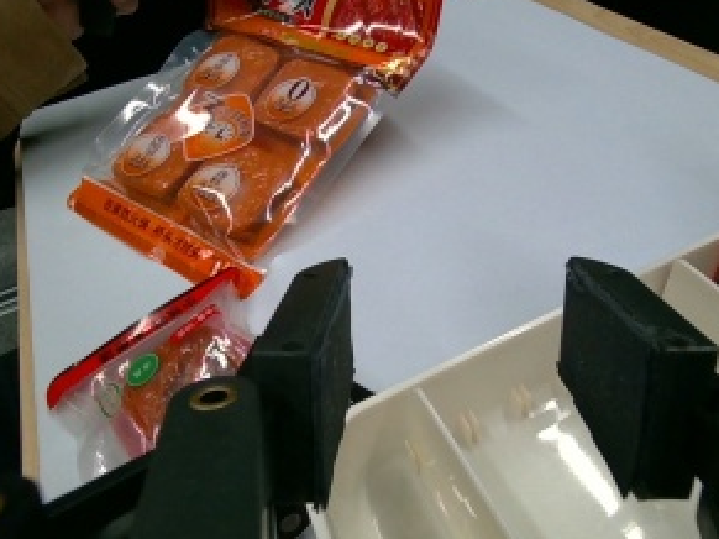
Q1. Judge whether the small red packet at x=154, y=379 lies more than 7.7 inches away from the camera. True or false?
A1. true

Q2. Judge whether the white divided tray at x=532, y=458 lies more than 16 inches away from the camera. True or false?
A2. false

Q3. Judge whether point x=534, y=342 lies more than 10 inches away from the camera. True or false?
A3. false

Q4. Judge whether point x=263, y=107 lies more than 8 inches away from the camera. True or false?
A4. true

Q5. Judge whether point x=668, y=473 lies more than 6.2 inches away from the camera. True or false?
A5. false

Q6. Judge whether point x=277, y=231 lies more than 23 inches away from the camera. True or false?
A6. false

